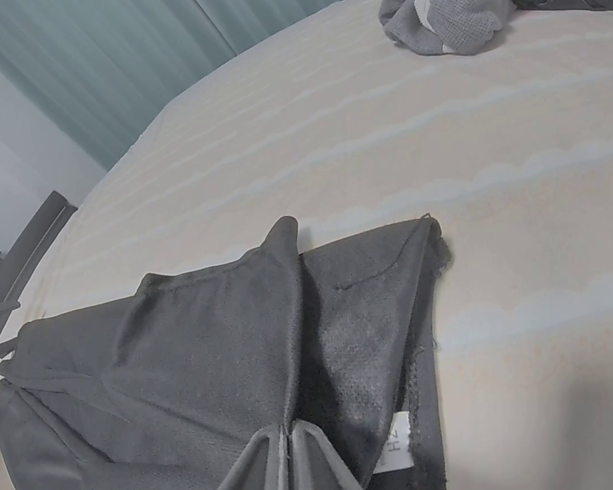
[request] Give the depth of the point at x=336, y=435 relative to the camera. In mm, please. A rough figure will do. Tell me briefly.
[reply] Somewhere near 88 mm.
[request] Given the point at x=492, y=187 and the point at x=439, y=96, return the one closer to the camera. Tell me briefly.
[reply] The point at x=492, y=187 is nearer.
[request] From where this photo was taken, how far away is the point at x=198, y=363 in mm? A rough figure will do. Tell me briefly.
[reply] Depth: 132 mm.
[request] Based on this photo, what's the distance between the point at x=336, y=435 and the point at x=439, y=96 in mm? A rough figure will do. Tell me briefly.
[reply] Just about 234 mm.
